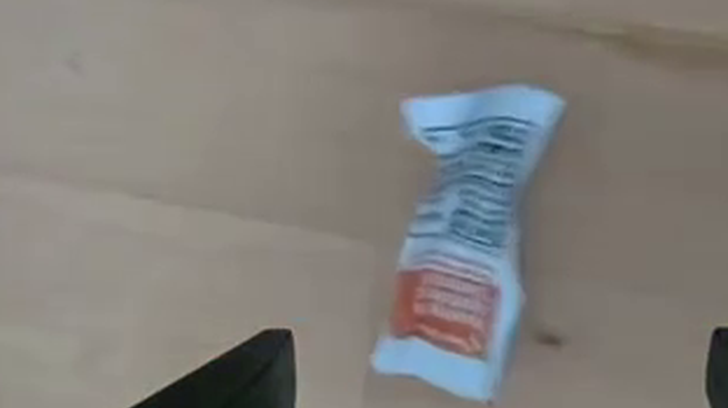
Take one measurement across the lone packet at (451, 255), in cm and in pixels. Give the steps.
Real size ≈ 6.2 cm
Edges: (426, 381), (486, 89)
Apparent size = √((486 − 426)² + (381 − 89)²) = 298 px
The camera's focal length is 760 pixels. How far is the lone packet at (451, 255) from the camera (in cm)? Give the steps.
Distance from the camera = focal length × real size ÷ apparent size = 760 × 6.2 ÷ 298 = 15.8 cm
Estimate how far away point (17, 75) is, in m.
0.164
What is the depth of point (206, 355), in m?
0.178
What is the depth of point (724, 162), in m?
0.135
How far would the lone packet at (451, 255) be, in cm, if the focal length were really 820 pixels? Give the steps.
Distance from the camera = focal length × real size ÷ apparent size = 820 × 6.2 ÷ 298 = 17.1 cm
